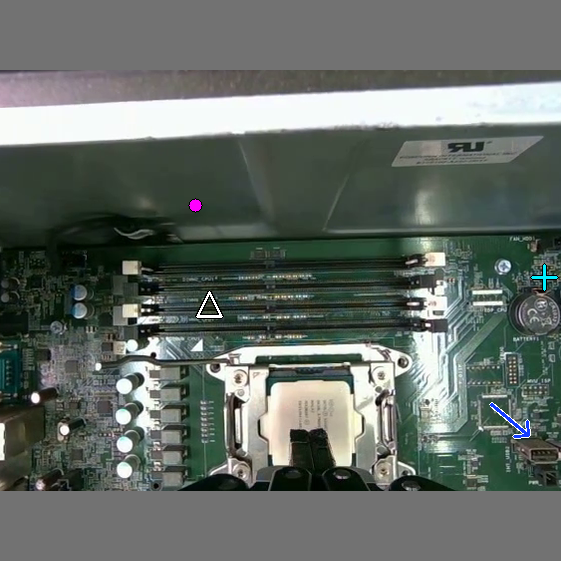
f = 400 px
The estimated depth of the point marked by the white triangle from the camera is 200 mm.
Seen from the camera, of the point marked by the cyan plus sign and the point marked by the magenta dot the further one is the point marked by the cyan plus sign.
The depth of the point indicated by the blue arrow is 194 mm.
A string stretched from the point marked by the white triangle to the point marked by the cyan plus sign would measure 170 mm.
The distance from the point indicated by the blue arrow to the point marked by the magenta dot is 193 mm.
